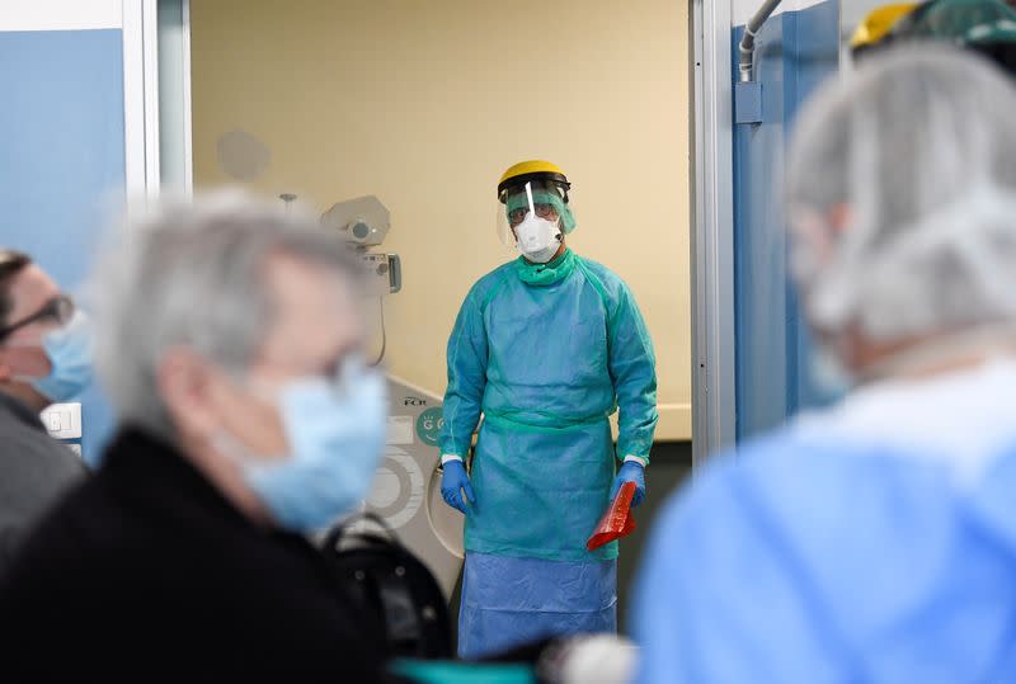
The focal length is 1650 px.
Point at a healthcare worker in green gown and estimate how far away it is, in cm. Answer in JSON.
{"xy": [544, 424], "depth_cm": 459.1}
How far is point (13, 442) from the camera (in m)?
3.125
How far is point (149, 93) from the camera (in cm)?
397.8
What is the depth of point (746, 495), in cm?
244.4
